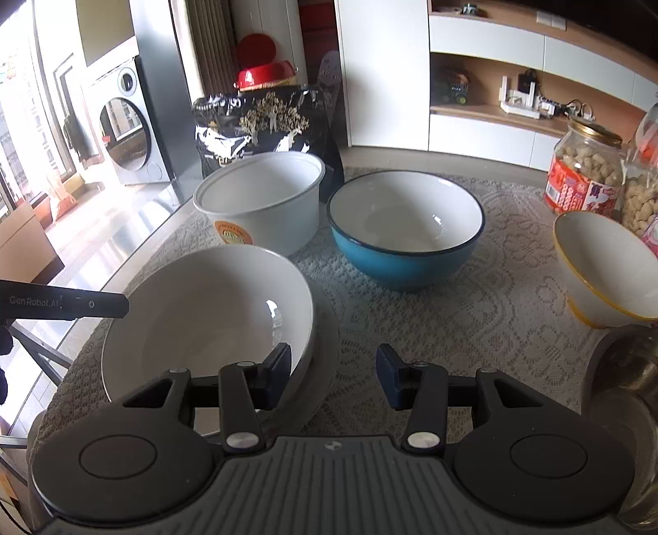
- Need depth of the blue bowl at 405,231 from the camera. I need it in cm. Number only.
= 31.6
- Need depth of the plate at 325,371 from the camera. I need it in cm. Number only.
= 18.8
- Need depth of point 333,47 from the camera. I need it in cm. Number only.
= 141.8
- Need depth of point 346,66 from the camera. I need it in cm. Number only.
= 132.4
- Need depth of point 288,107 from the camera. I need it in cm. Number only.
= 35.1
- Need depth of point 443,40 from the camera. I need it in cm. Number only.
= 108.3
